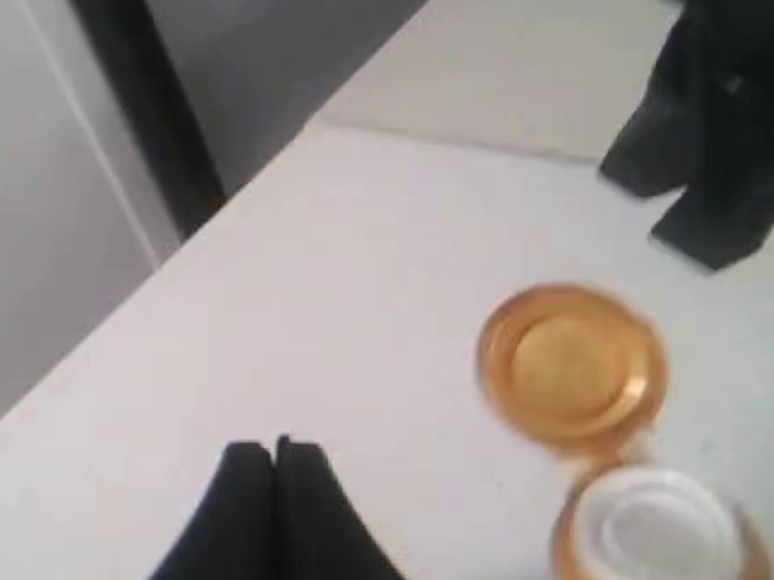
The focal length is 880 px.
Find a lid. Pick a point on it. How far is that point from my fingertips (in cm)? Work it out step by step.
Where the fingertips would meet: pixel (274, 505), depth ≈ 12.0 cm
Lid: pixel (573, 364), depth ≈ 19.8 cm
Ahead = object depth - fingertip depth = 19.8 - 12.0 = 7.8 cm
Right of the fingertips ≈ 6.8 cm
Down from the fingertips ≈ -1.1 cm
Total distance = sqrt(ahead^2 + right^2 + down^2) = sqrt(7.8^2 + 6.8^2 + (-1.1)^2) = 10.4 cm
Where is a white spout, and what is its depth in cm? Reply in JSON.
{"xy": [658, 527], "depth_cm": 19.3}
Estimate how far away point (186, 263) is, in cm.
69.2
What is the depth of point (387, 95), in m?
0.814
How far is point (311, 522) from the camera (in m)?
0.092
